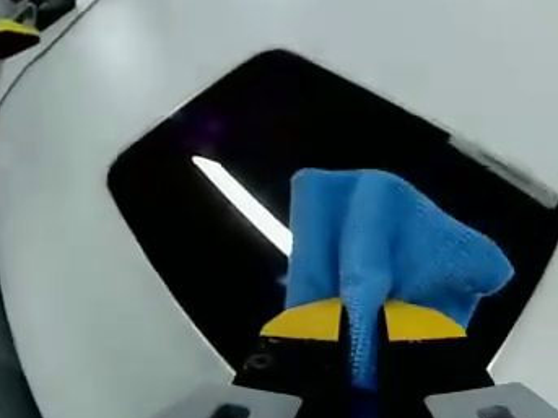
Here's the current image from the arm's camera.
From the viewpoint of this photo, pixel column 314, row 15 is 26.6 cm away.
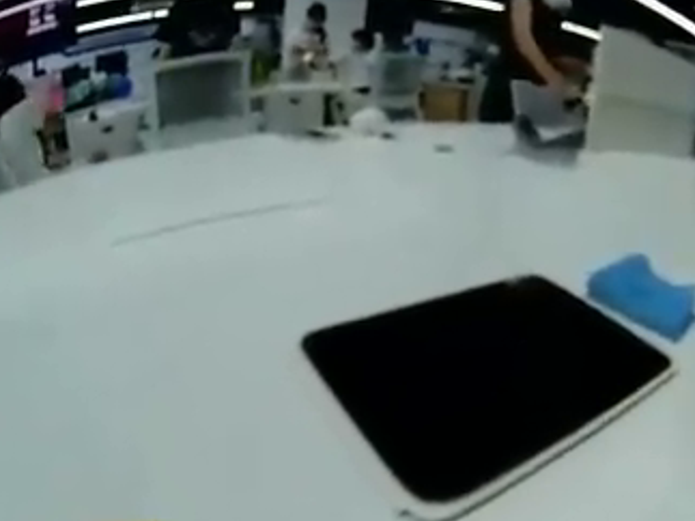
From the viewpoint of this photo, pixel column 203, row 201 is 62.8 cm away.
